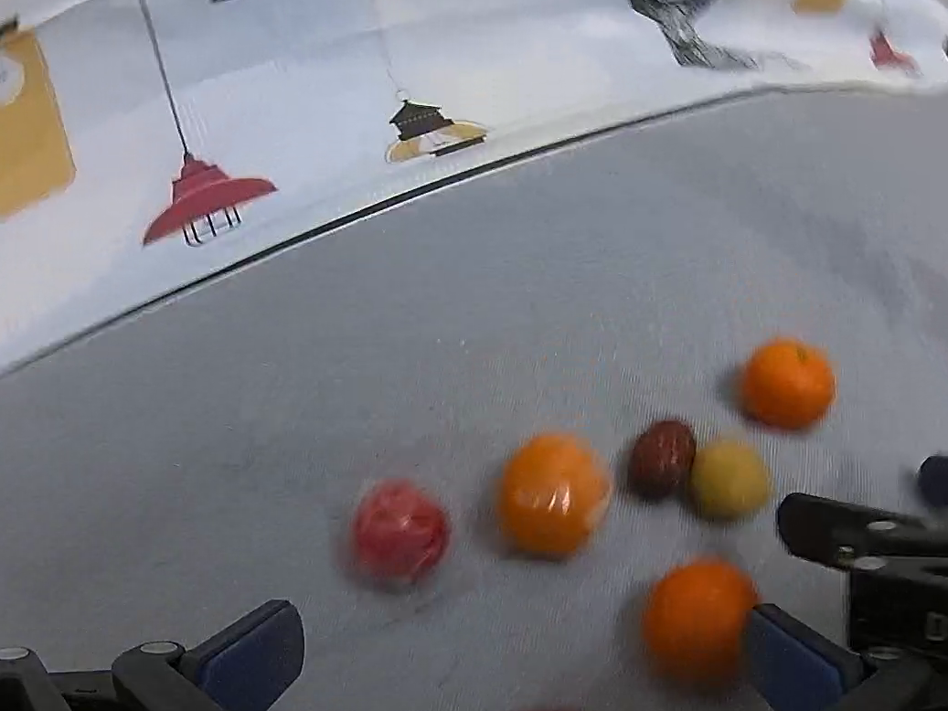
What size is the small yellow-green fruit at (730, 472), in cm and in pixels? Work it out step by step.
True size ≈ 2.7 cm
Endpoints: (730, 439), (730, 519)
Size in the image = 519 − 439 = 80 px
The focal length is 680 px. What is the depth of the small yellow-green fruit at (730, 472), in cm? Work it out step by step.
Depth = focal length × true size ÷ size in the image = 680 × 2.7 ÷ 80 = 23.0 cm
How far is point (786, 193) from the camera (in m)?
0.341
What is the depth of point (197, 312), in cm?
28.7
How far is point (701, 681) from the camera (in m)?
0.190
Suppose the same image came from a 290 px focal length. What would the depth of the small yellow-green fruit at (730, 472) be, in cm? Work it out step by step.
Depth = focal length × true size ÷ size in the image = 290 × 2.7 ÷ 80 = 9.8 cm
